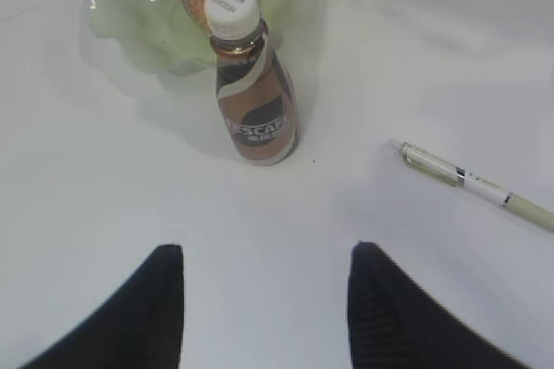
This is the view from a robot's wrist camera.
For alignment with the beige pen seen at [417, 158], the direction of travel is right.
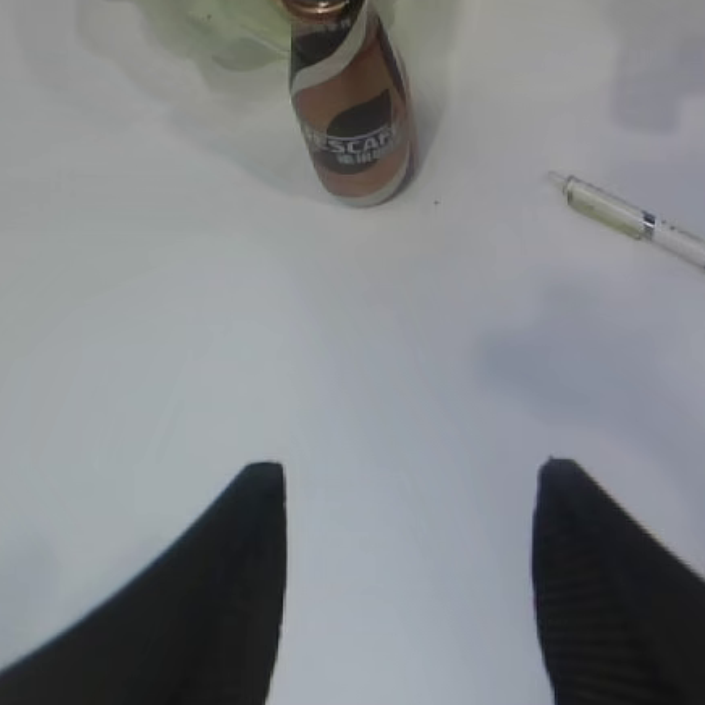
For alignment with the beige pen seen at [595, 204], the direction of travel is right.
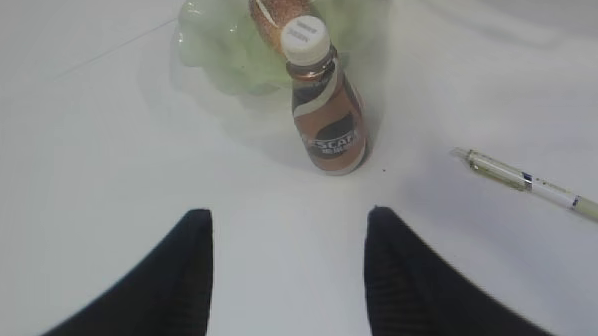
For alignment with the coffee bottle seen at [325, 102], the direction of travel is right.
